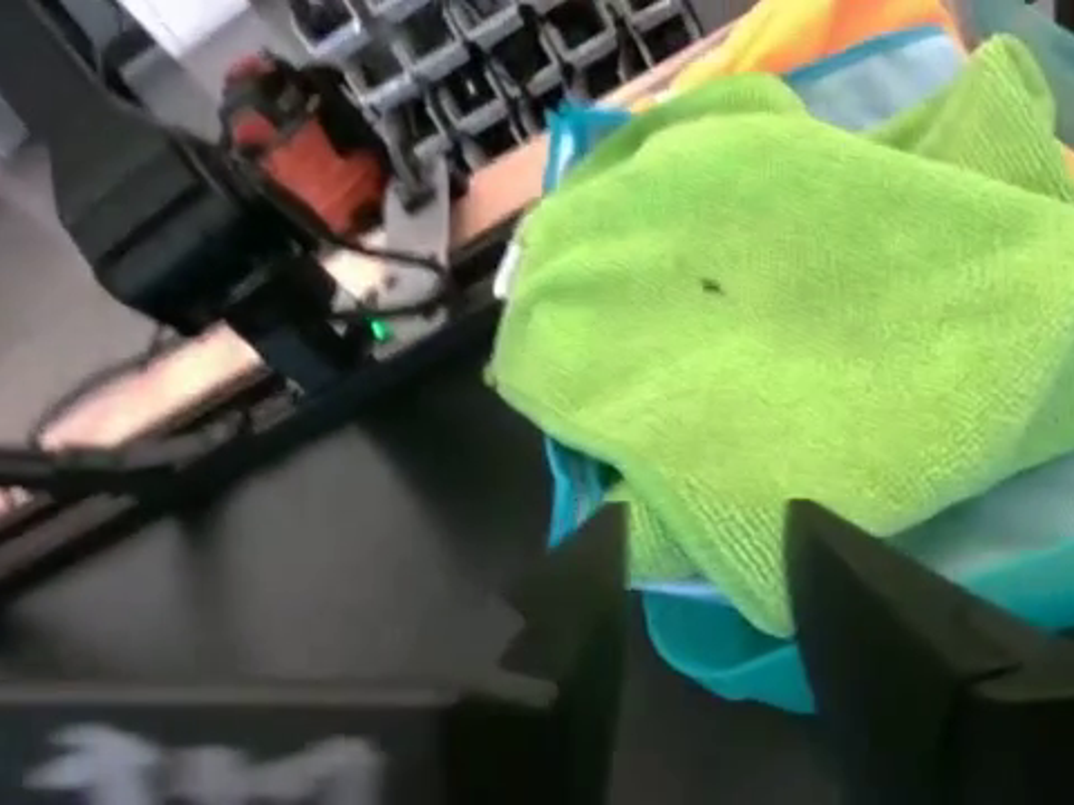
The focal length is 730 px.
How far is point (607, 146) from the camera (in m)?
0.283
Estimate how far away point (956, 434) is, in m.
0.162
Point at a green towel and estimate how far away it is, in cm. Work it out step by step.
Position in the image: (837, 316)
Edges: (580, 449), (1068, 177)
Size in pixels = √((1068 − 580)² + (449 − 177)²) = 559 px
Real size ≈ 15.5 cm
Depth = focal length × real size / size in pixels = 730 × 15.5 / 559 = 20.2 cm
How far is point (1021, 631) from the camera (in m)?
0.065
